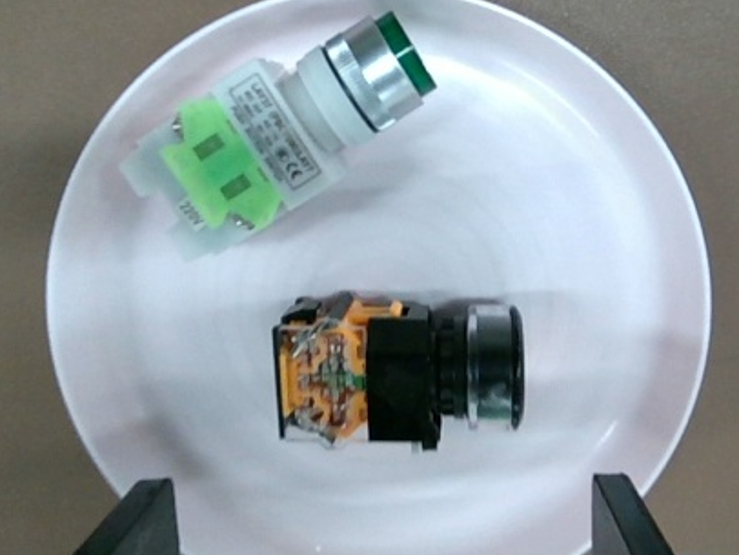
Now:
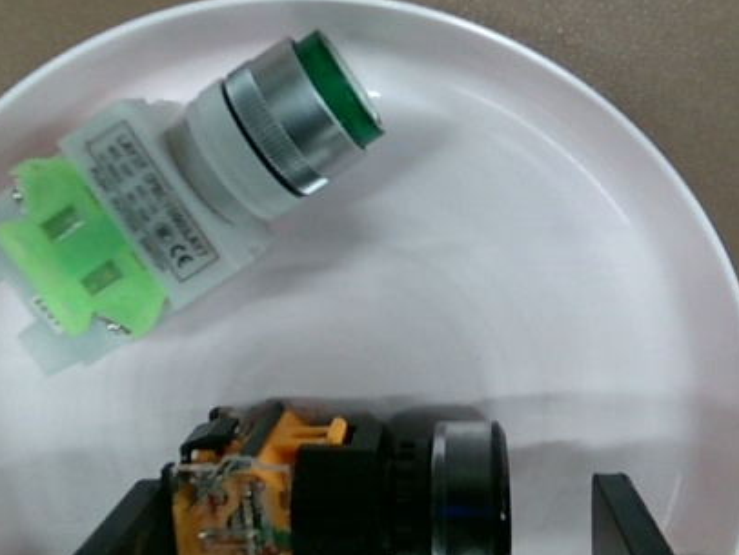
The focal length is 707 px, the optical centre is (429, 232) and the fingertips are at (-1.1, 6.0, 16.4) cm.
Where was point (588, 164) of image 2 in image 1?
[587, 117]
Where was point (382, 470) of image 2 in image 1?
[430, 337]
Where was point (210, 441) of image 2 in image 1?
[302, 314]
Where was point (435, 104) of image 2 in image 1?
[473, 68]
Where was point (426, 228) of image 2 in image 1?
[464, 162]
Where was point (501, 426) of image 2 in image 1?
[518, 309]
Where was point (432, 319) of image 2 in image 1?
[466, 231]
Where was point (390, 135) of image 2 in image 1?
[440, 90]
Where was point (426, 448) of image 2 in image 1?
[463, 323]
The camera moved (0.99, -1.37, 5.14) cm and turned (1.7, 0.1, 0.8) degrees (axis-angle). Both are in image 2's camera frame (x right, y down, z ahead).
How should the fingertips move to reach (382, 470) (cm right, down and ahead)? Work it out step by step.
Match in image 1: (430, 337)
Lens distortion: small
With the camera's turn undone = (430, 337) rotated by (-1.7, -0.1, -0.8) degrees = (430, 359)
Shift in y = 359 − 470 = -111 px
Pixels from centre = 359 − 232 = 127 px
Depth = (focal length × move down − pixels from centre × move ahead) / shift = (707 × (-1.37) − 127 × 5.14) / (-111) = (-968.59 − 652.78) / (-111) = -1621.37 / (-111) = 14.6 cm
Right of the camera = (x − centre x) × depth / focal length = (382 − 429) × 14.6 / 707 = -1.0 cm
Down from the camera = (y − centre y) × depth / focal length = (470 − 232) × 14.6 / 707 = 4.9 cm
From the fingertips = (right, down, depth) − fingertips = (-1.0, 4.9, 14.6) − (-1.1, 6.0, 16.4) = (0.1, -1.1, -1.8) cm
Between the fingers? maybe
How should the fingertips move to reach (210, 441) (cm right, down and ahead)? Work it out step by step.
Match in image 1: (302, 314)
Lens distortion: small
With the camera's turn undone = (302, 314) rotated by (-1.7, -0.1, -0.8) degrees = (302, 337)
Shift in y = 337 − 441 = -104 px
Pixels from centre = 337 − 232 = 105 px
Depth = (focal length × move down − pixels from centre × move ahead) / shift = (707 × (-1.37) − 105 × 5.14) / (-104) = (-968.59 − 539.7) / (-104) = -1508.29 / (-104) = 14.5 cm
Right of the camera = (x − centre x) × depth / focal length = (210 − 429) × 14.5 / 707 = -4.5 cm
Down from the camera = (y − centre y) × depth / focal length = (441 − 232) × 14.5 / 707 = 4.3 cm
From the fingertips = (right, down, depth) − fingertips = (-4.5, 4.3, 14.5) − (-1.1, 6.0, 16.4) = (-3.4, -1.7, -1.9) cm
Between the fingers? no
